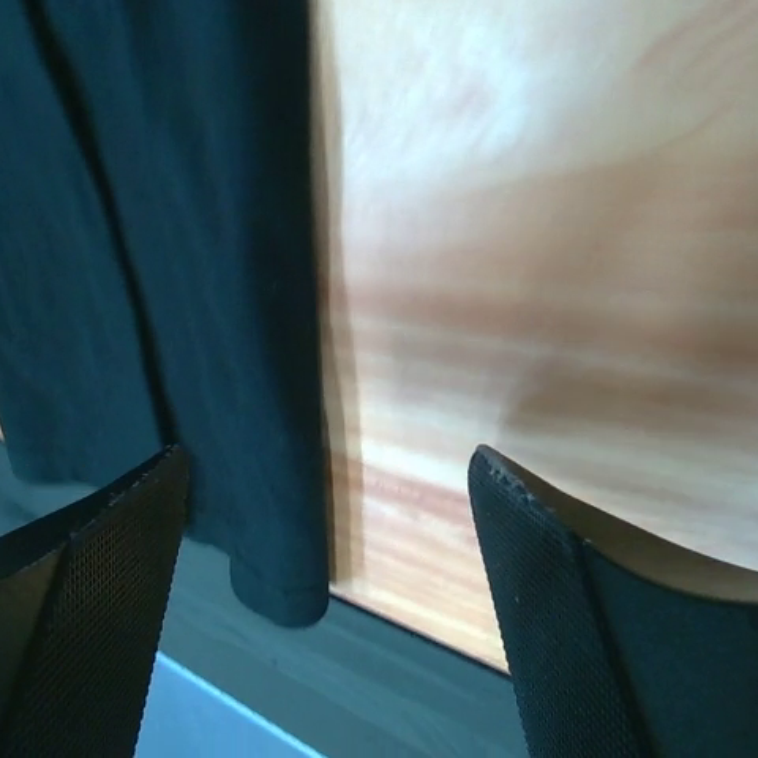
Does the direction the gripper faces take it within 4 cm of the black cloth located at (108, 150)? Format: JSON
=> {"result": false}
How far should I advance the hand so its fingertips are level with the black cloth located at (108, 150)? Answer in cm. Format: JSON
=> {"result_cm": 7.8}
